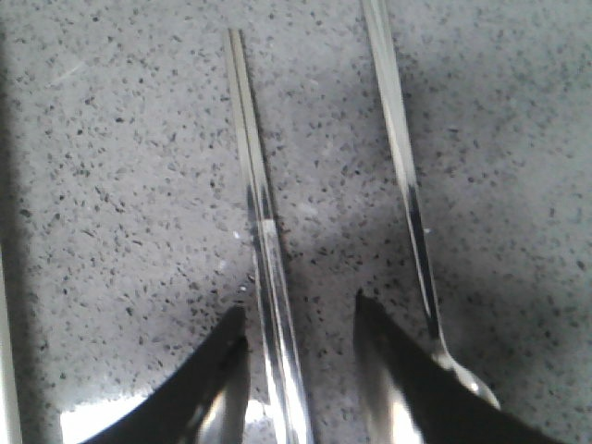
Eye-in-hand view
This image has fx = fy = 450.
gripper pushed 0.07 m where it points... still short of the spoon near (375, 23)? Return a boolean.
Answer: true
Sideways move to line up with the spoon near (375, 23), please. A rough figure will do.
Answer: right: 0.03 m
